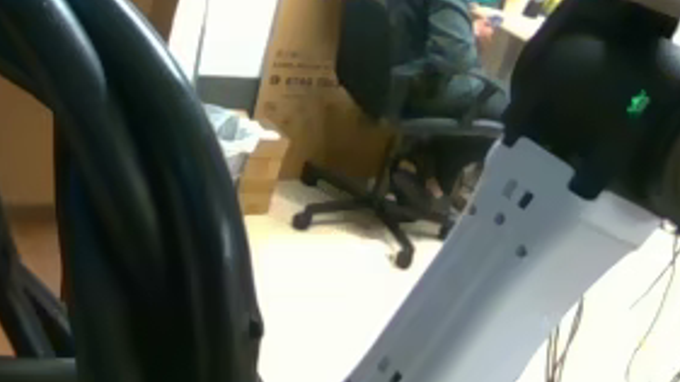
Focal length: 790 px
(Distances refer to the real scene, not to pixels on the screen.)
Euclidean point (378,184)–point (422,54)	0.64 m.
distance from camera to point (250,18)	2.68 m.
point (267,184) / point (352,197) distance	0.40 m.
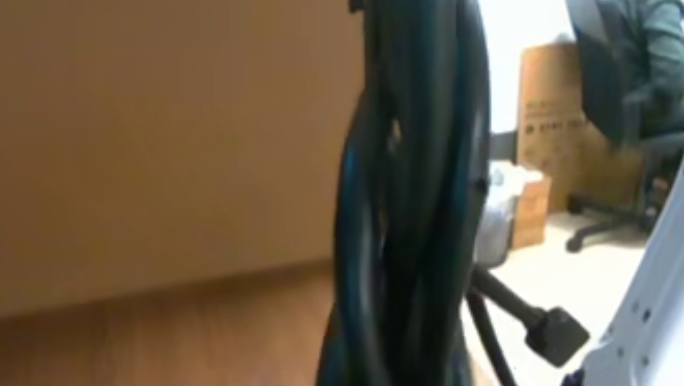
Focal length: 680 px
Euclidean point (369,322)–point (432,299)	0.01 m.
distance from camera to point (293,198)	0.90 m.
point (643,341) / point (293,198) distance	0.57 m.
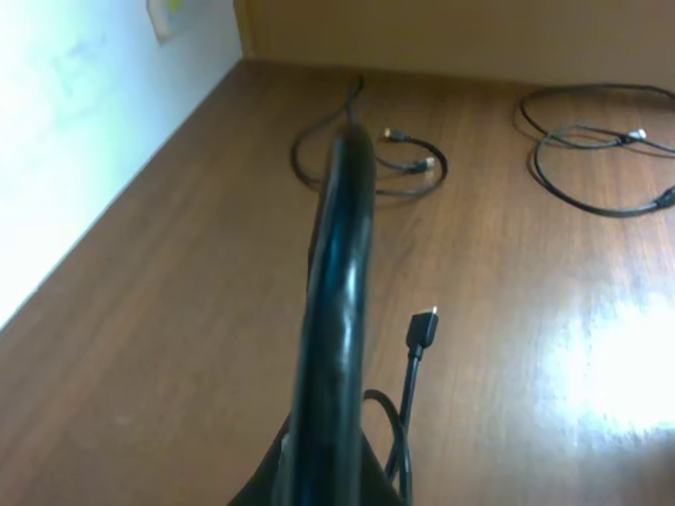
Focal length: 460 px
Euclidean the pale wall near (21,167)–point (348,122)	0.45 m.
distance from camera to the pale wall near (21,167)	0.50 m.
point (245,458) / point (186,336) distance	0.15 m.
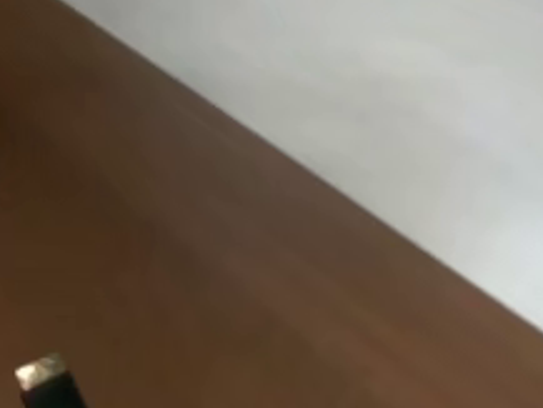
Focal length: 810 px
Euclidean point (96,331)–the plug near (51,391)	0.42 m.
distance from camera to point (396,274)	0.72 m.
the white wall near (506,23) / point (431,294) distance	0.25 m.
